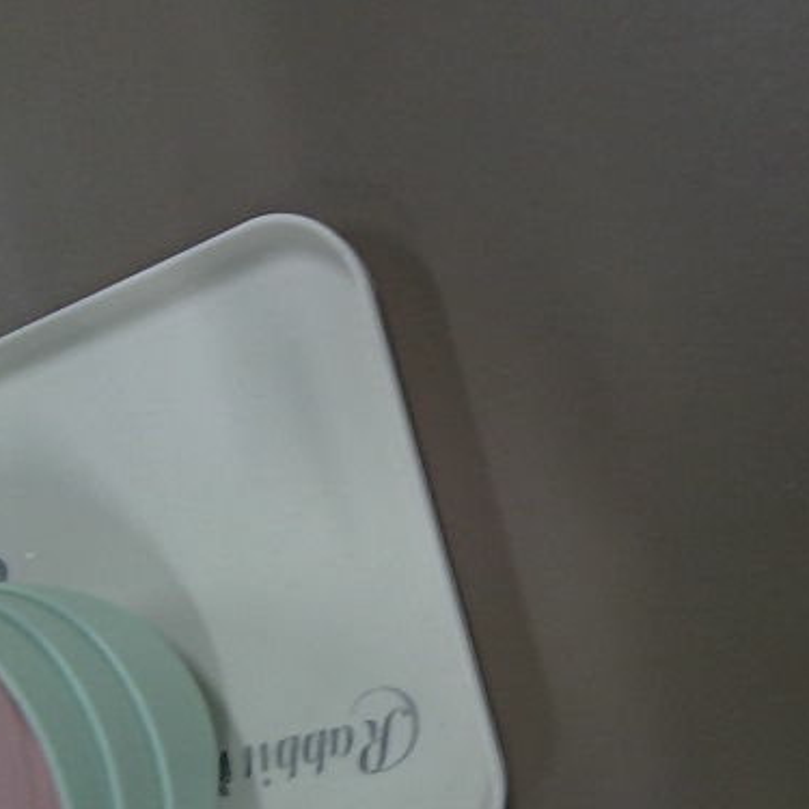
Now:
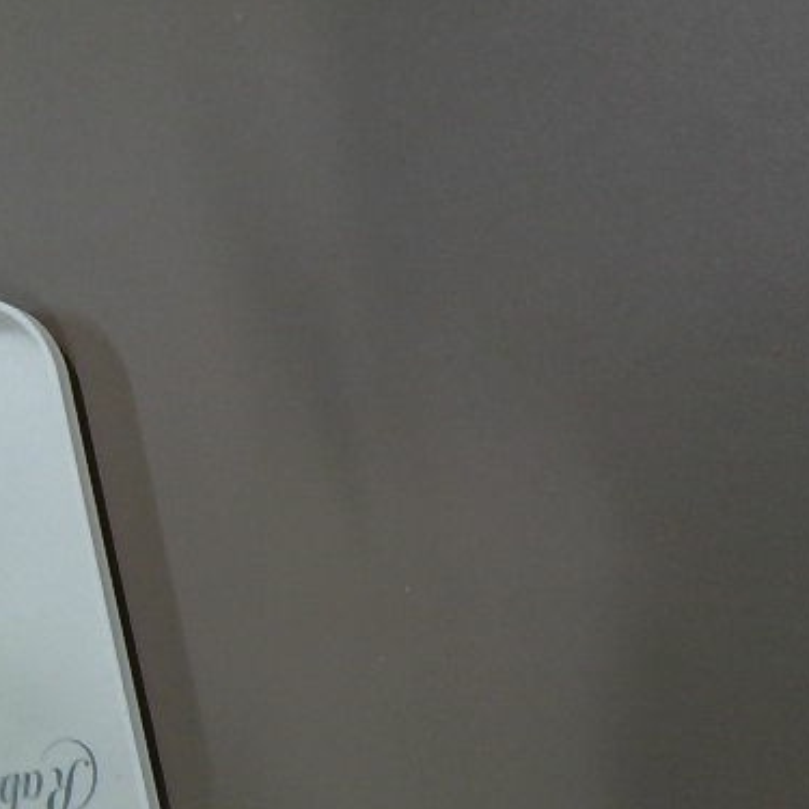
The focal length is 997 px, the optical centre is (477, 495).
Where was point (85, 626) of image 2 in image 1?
[400, 563]
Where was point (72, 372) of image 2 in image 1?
[377, 288]
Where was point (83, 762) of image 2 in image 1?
[401, 712]
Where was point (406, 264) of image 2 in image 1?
[782, 125]
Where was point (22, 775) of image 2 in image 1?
[329, 731]
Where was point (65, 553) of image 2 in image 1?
[375, 485]
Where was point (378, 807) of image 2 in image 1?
[765, 739]
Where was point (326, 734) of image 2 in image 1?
[698, 661]
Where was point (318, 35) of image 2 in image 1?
out of view
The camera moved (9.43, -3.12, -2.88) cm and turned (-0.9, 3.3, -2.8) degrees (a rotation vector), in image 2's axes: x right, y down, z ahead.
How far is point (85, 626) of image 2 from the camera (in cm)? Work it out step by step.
Same point in image 1: (400, 563)
Lens distortion: small
Without the rotation = (400, 563) rotated by (0.9, -3.3, 2.8) degrees = (339, 542)
Disparity in x = 339 − 85 = 254 px
Pixels from centre = 339 − 477 = -138 px
Depth = (focal length × move right − pixels from centre × move ahead) / disparity = (997 × 9.43 − (-138) × (-2.88)) / 254 = (9401.71 − 397.44) / 254 = 9004.27 / 254 = 35.4 cm
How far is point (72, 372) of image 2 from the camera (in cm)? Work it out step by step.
Same point in image 1: (377, 288)
Lens distortion: small
Without the rotation = (377, 288) rotated by (0.9, -3.3, 2.8) degrees = (329, 264)
Disparity in x = 329 − 72 = 257 px
Pixels from centre = 329 − 477 = -148 px
Depth = (focal length × move right − pixels from centre × move ahead) / disparity = (997 × 9.43 − (-148) × (-2.88)) / 257 = (9401.71 − 426.24) / 257 = 8975.47 / 257 = 34.9 cm
